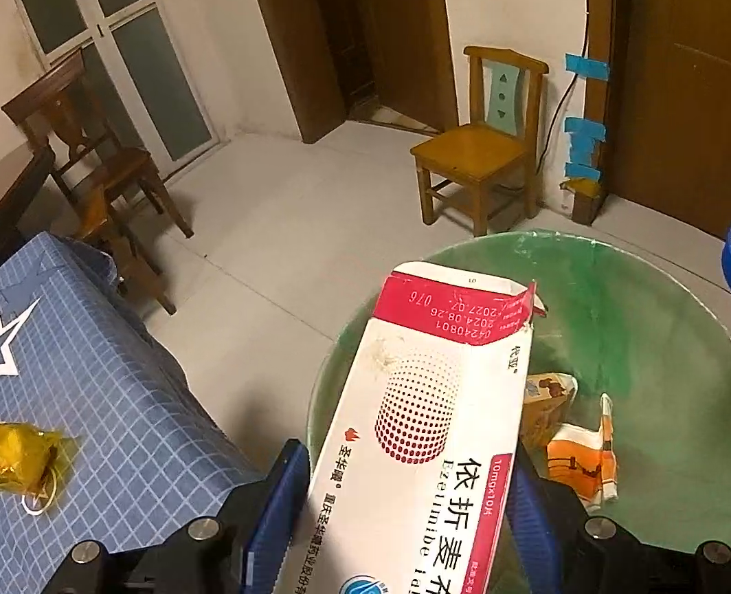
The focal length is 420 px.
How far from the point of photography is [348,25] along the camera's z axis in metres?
1.76

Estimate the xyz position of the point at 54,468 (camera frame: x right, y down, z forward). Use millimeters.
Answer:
(-204, 102, 201)

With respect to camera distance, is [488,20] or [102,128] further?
[102,128]

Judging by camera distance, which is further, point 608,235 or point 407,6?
point 407,6

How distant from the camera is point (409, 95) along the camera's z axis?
1.81m

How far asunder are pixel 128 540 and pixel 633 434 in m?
0.33

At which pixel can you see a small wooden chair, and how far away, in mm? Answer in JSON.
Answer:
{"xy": [486, 145], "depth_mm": 1103}

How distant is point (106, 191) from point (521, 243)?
1538 mm

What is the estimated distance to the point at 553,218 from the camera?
121.8 cm

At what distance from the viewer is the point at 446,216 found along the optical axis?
1333 millimetres

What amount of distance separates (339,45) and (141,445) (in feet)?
6.78

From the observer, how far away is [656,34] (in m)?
0.77

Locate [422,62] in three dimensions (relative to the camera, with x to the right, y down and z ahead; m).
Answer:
(0.222, -1.010, 1.603)

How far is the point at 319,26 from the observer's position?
1.63m

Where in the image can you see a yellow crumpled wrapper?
[15,454]

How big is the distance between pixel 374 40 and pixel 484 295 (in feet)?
6.54

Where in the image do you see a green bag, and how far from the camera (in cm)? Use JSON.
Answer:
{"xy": [664, 310], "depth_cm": 20.6}

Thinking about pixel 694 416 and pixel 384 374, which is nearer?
pixel 384 374

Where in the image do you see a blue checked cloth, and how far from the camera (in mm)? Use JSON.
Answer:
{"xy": [80, 379], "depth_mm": 246}

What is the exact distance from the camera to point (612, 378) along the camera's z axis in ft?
0.88

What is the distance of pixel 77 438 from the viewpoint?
0.21 m
